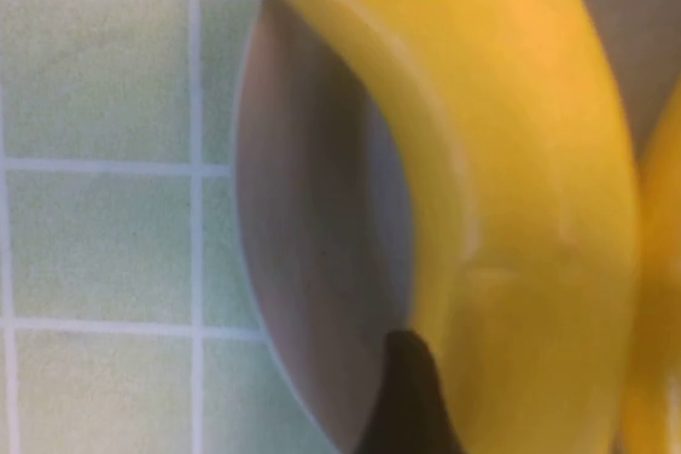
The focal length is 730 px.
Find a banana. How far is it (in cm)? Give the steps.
Pixel: (472, 44)
Edge pixels: (417, 235), (630, 140)
Apparent span = sqrt((630 - 417)^2 + (235 - 140)^2) = 233 px
True span: about 4.2 cm
Depth = focal length * true span / apparent span = 730 * 4.2 / 233 = 13.2 cm
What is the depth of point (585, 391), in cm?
13.7
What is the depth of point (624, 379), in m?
0.144
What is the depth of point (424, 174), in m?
0.137
